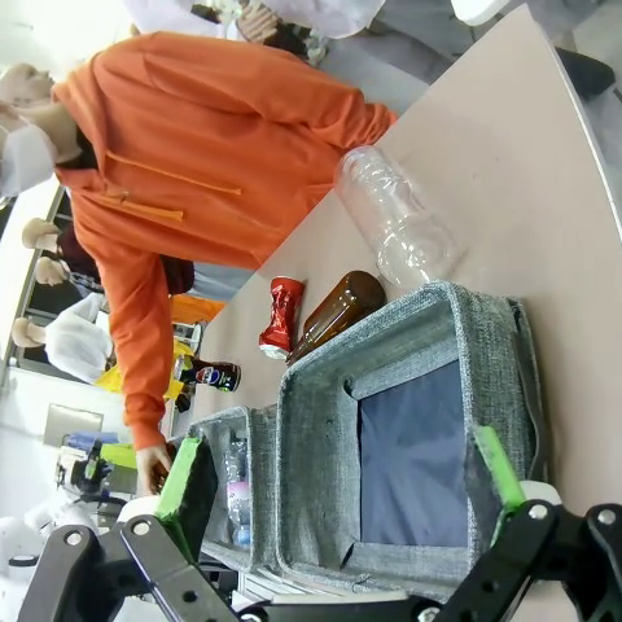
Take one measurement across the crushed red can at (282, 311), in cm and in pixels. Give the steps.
True size ≈ 12.5 cm
Edge pixels: (273, 356), (289, 278)
Size in pixels = √((289 - 273)² + (356 - 278)²) = 80 px
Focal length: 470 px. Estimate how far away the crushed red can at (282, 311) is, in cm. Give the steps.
Depth = focal length · true size / size in pixels = 470 · 12.5 / 80 = 73.4 cm
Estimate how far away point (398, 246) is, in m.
0.53
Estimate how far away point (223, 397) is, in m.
1.04
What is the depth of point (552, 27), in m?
1.37
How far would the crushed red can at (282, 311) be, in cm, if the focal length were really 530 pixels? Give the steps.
Depth = focal length · true size / size in pixels = 530 · 12.5 / 80 = 82.8 cm
